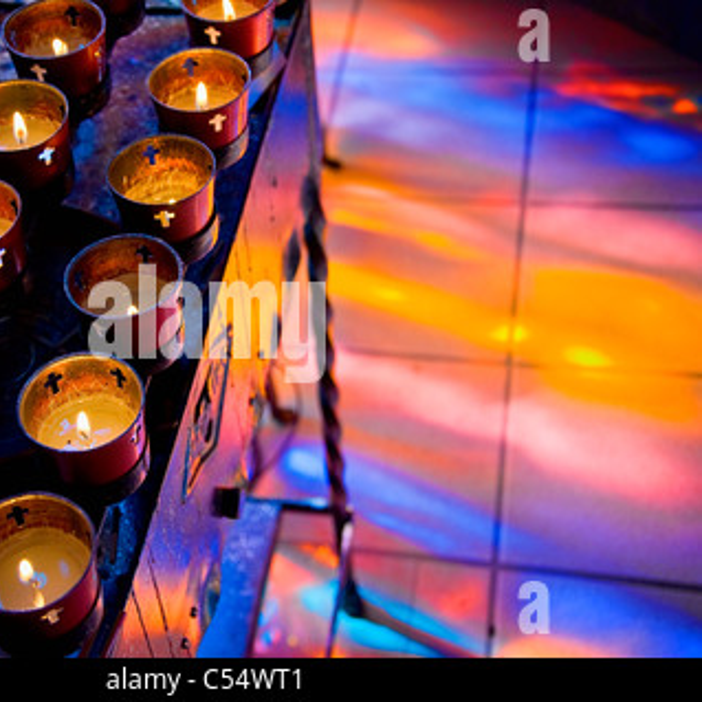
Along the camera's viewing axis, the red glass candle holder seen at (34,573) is 620mm out.
